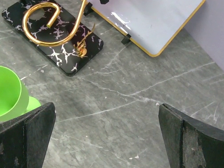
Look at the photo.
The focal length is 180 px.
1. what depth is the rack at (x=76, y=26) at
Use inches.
7.4
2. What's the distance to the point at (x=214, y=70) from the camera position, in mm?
539
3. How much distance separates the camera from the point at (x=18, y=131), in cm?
8.9
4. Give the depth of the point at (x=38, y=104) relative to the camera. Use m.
0.421
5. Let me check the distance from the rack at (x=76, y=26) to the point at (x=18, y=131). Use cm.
13.1
